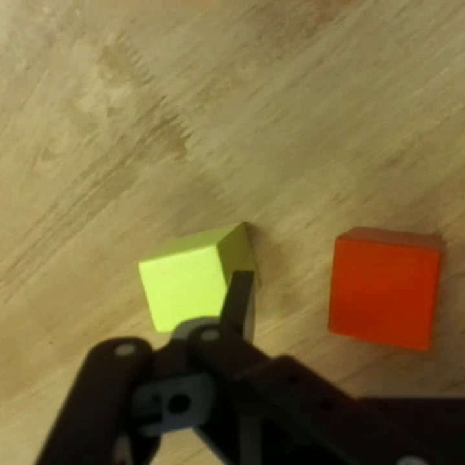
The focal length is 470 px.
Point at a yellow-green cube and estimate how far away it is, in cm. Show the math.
Pixel: (188, 273)
Opposite edges: (144, 292), (253, 263)
Apparent span = √((253 − 144)² + (292 − 263)²) = 113 px
Actual span ≈ 4.2 cm
Depth = focal length × actual span ÷ apparent span = 470 × 4.2 ÷ 113 = 17.5 cm
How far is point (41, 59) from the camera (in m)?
0.211
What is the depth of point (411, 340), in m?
0.146
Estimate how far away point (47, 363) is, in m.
0.235
